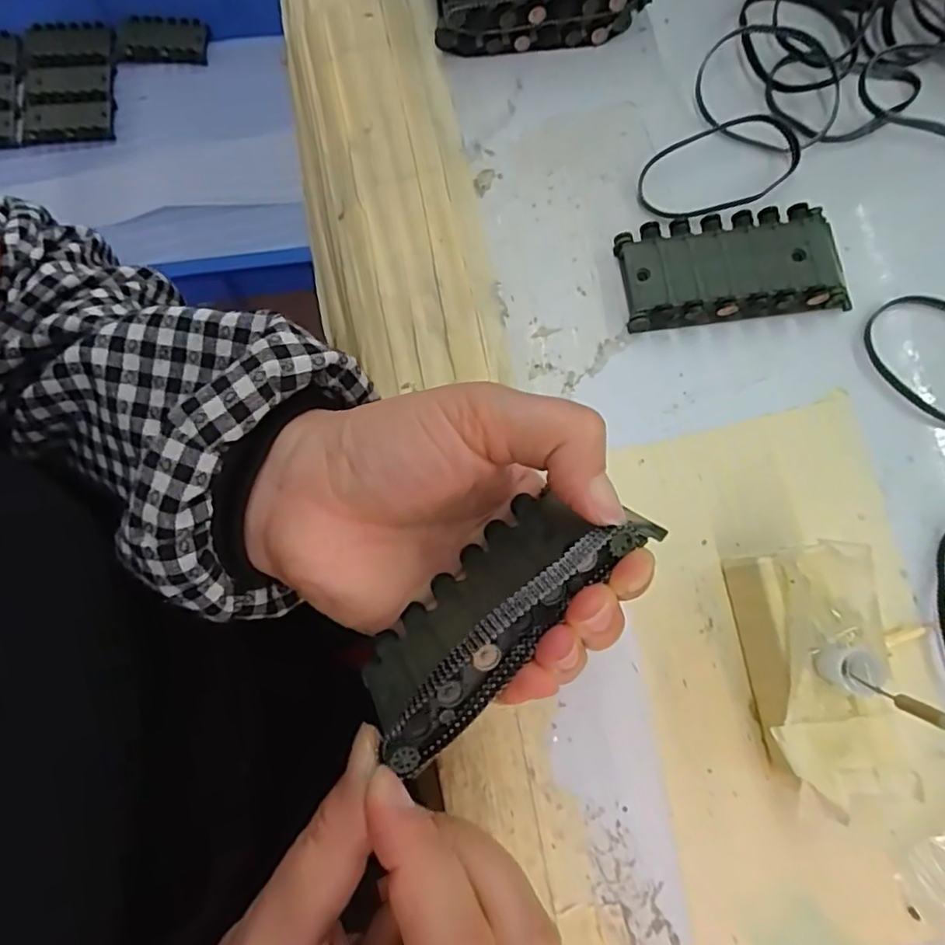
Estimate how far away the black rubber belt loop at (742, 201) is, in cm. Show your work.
Endpoints: (640, 206), (796, 136)
Real size ≈ 7.6 cm
Size in pixels = √((796 - 640)² + (206 - 136)²) = 171 px
Focal length ≈ 610 px
Distance from the camera = focal length × real size / size in pixels = 610 × 7.6 / 171 = 27.1 cm
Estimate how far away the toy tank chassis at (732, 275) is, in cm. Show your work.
Endpoints: (621, 278), (837, 254)
Real size ≈ 9.3 cm
Size in pixels = √((837 - 621)² + (278 - 254)²) = 217 px
Distance from the camera = focal length × real size / size in pixels = 610 × 9.3 / 217 = 26.1 cm
